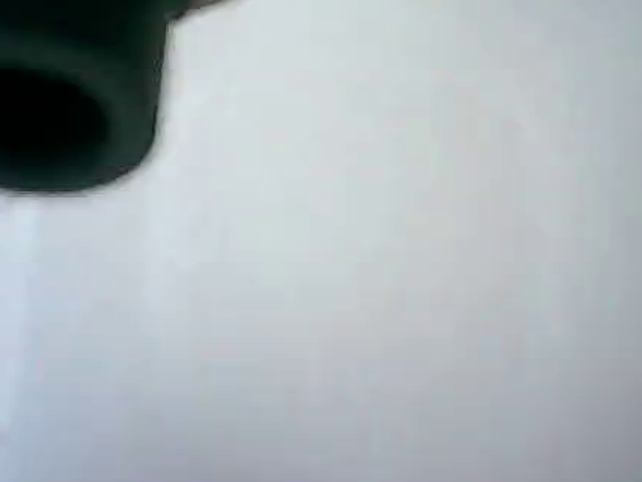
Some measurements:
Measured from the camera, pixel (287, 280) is 219 millimetres away.
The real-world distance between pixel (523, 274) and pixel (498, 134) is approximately 46 millimetres.
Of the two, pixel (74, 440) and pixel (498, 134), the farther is pixel (74, 440).
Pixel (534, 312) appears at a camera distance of 217 millimetres.
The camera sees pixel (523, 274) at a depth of 214 millimetres.
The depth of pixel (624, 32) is 190 millimetres.
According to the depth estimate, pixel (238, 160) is 209 millimetres from the camera.
